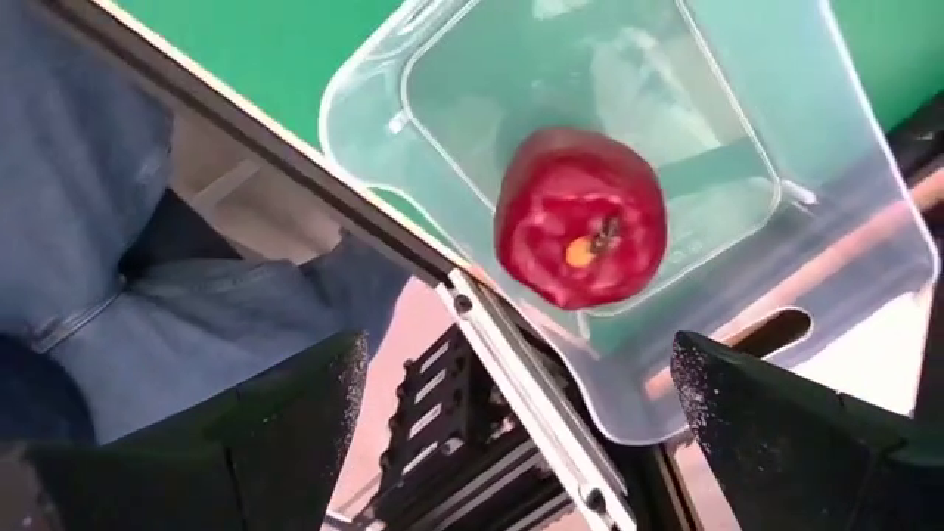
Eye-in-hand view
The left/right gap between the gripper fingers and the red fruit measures 23mm right.
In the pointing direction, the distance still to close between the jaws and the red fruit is 56mm.
